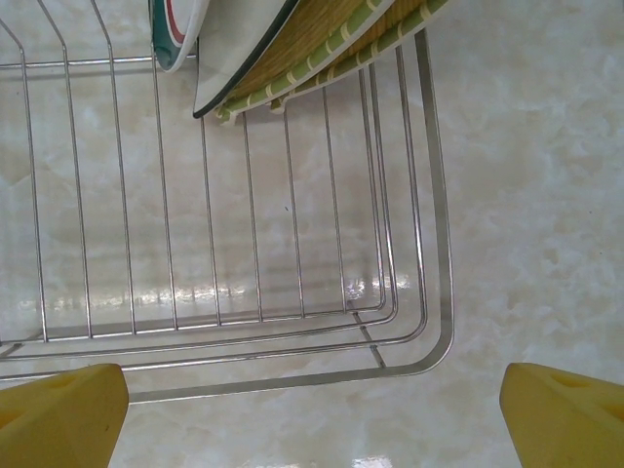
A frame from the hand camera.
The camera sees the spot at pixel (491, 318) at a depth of 30.4 cm.
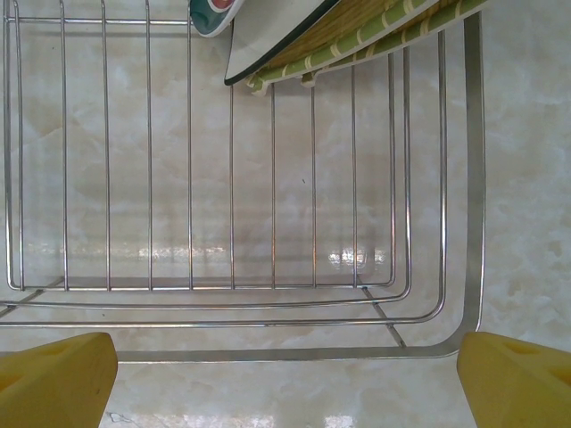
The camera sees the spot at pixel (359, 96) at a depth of 28.3 cm.
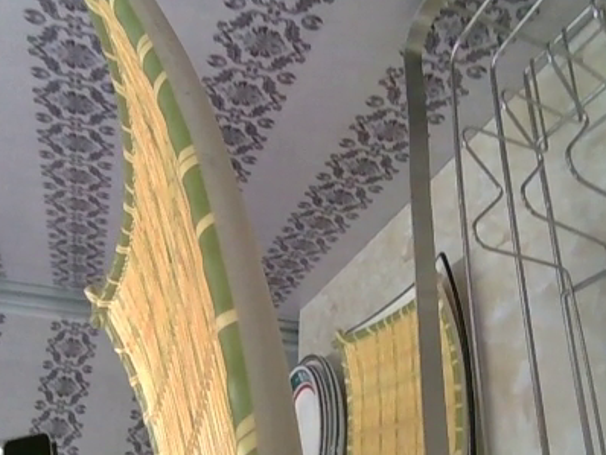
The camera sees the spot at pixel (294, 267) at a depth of 79.4 cm.
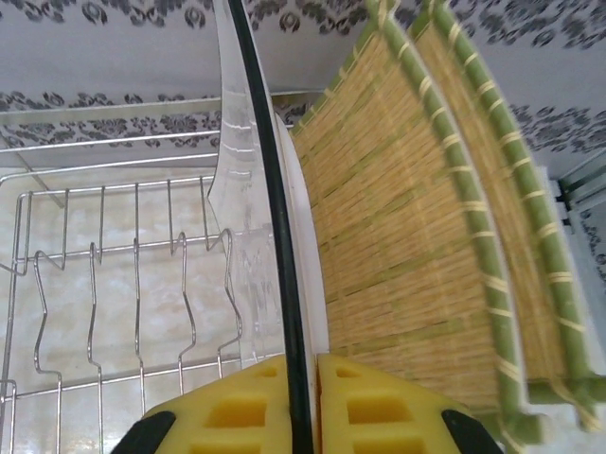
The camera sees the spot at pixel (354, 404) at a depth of 7.1 cm.
